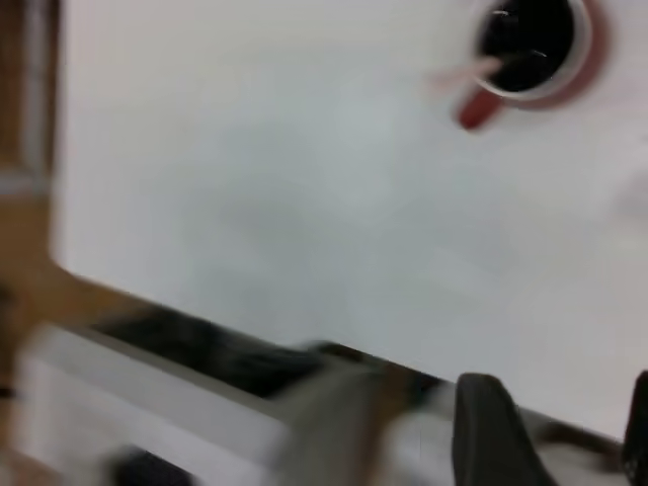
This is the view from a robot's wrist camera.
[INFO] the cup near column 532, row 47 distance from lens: 44.7 centimetres
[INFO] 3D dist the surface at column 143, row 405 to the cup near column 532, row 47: 54.8 centimetres
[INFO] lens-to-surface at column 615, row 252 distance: 49.8 centimetres
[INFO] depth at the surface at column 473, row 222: 55.5 centimetres
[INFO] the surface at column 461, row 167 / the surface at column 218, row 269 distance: 31.7 centimetres
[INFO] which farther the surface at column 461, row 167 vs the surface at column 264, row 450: The surface at column 264, row 450
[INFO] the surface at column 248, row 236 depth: 69.4 centimetres
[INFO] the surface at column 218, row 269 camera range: 72.6 centimetres
